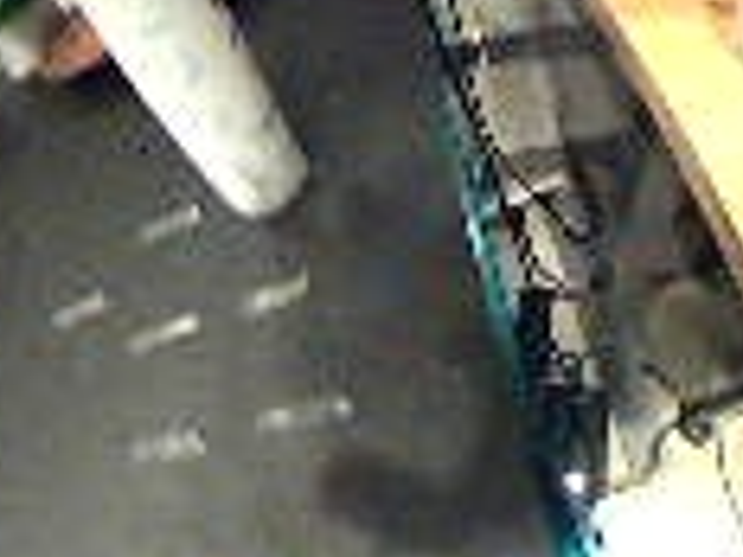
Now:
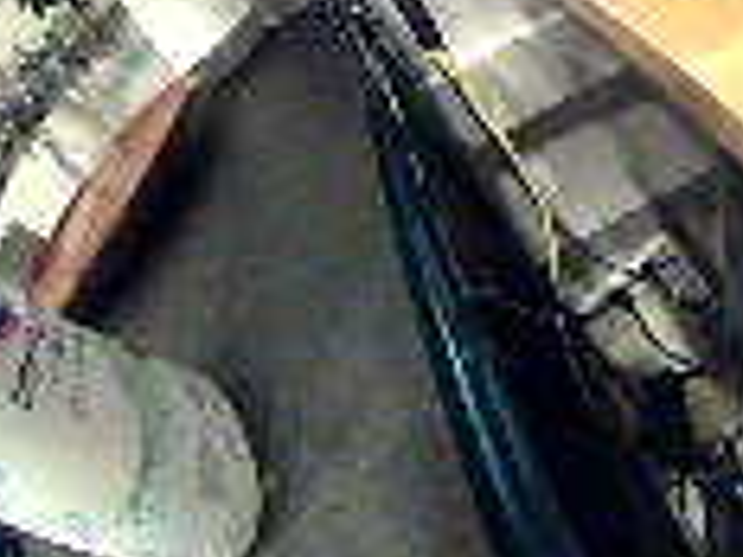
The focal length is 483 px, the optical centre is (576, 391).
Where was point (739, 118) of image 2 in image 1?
[642, 59]
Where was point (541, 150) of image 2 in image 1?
[500, 65]
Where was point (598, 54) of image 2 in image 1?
[564, 1]
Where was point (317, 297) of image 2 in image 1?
[366, 77]
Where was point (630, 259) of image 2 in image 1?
[535, 183]
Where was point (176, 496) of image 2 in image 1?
[277, 137]
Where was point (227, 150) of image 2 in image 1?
out of view
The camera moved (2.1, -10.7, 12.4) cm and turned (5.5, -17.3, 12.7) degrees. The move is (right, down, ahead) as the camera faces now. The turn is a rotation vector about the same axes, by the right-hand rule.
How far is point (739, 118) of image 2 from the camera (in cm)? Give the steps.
Same point in image 1: (642, 59)
Lens distortion: too large to triangulate
Estimated depth ~ 16.9 cm
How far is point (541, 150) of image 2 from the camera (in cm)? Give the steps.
Same point in image 1: (500, 65)
Lens distortion: too large to triangulate
Estimated depth ~ 74.7 cm
